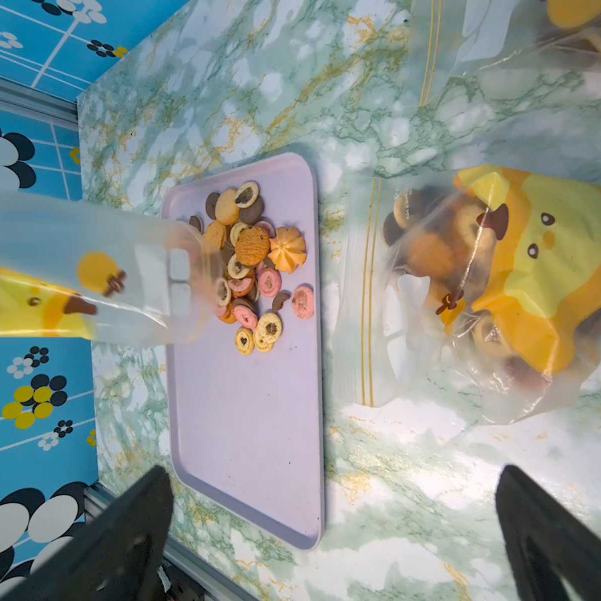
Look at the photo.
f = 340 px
<question>Please say if the lilac tray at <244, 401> is on the left or right of the tool.
a. right b. left</question>
<answer>b</answer>
<question>Sideways move to line up with the ziploc bag at <90, 272>, please.
a. 18.1 cm to the left b. 18.1 cm to the right</question>
<answer>a</answer>
<question>What's the distance to the lilac tray from the camera position?
a. 39.3 cm b. 25.2 cm</question>
<answer>a</answer>
